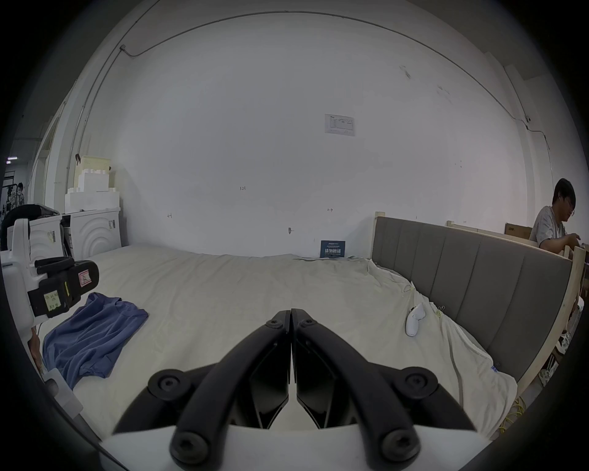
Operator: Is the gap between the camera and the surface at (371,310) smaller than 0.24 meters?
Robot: no
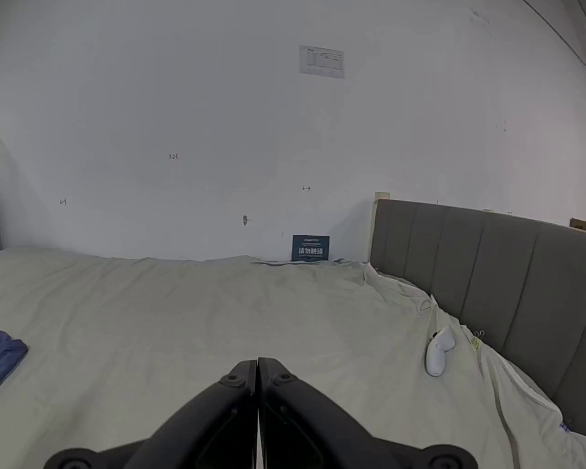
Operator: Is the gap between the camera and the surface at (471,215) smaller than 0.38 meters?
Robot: no
